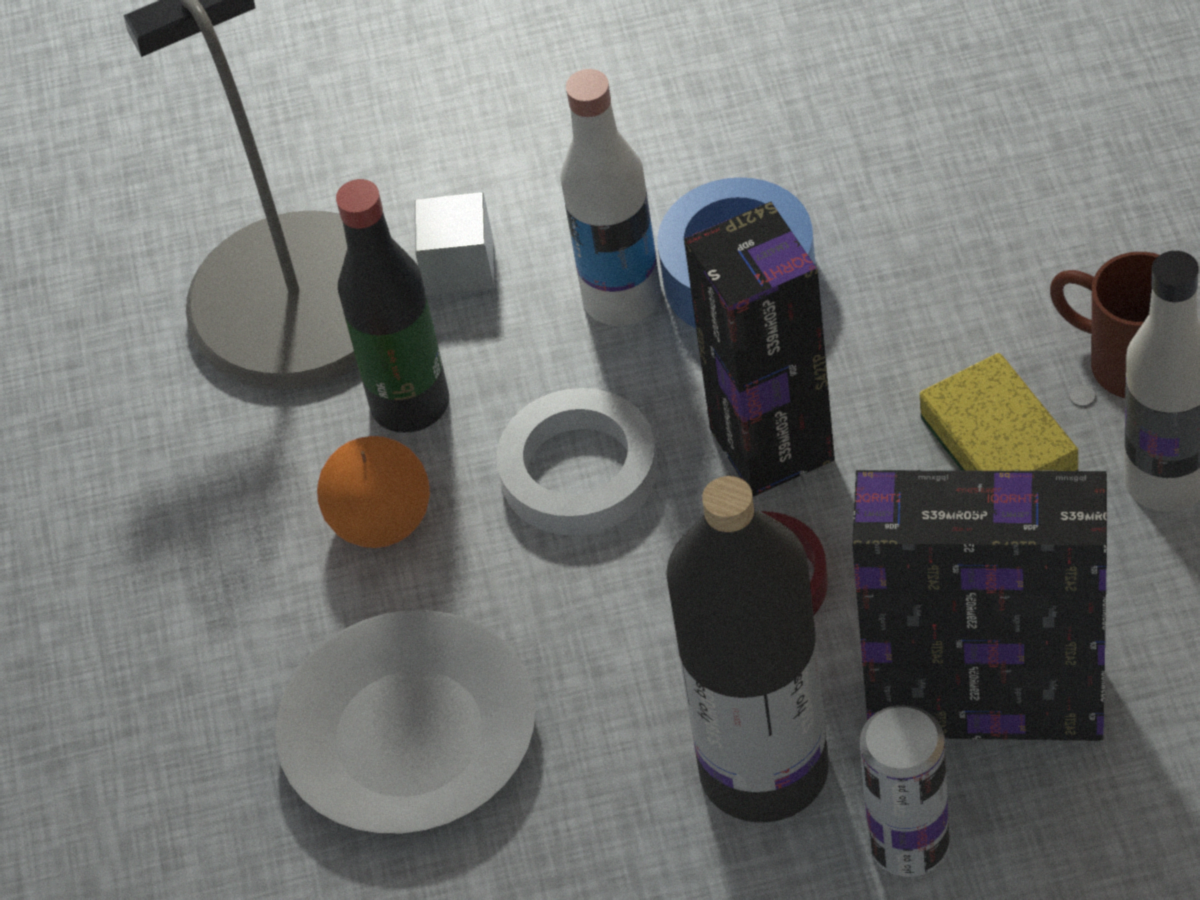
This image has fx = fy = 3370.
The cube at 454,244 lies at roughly 2.51 m from the camera.
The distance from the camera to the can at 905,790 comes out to 2.12 m.
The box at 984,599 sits 2.13 m from the camera.
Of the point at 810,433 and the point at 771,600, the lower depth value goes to the point at 771,600.
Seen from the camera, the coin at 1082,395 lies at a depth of 2.43 m.
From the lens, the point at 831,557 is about 2.37 m away.
